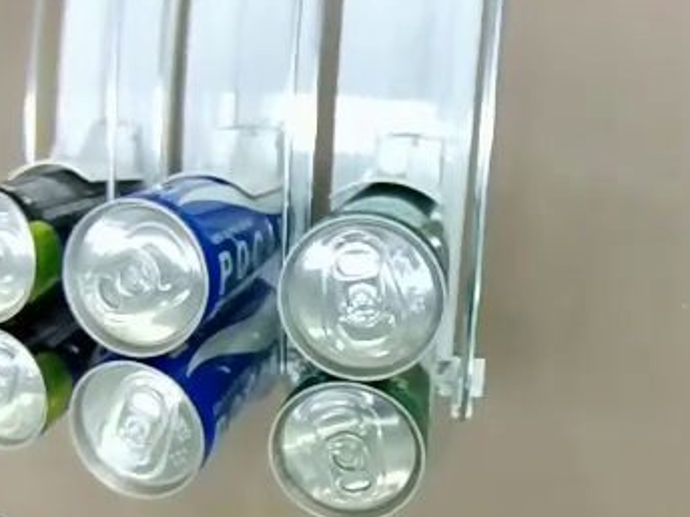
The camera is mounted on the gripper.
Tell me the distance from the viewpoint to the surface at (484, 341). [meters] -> 0.359 meters
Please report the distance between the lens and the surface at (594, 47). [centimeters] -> 32.2 centimeters
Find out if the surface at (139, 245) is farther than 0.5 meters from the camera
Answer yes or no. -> no
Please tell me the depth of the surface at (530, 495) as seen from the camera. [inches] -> 14.7 inches
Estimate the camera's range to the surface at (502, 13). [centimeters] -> 32.6 centimeters
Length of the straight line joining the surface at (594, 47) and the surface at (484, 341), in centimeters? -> 15.6 centimeters
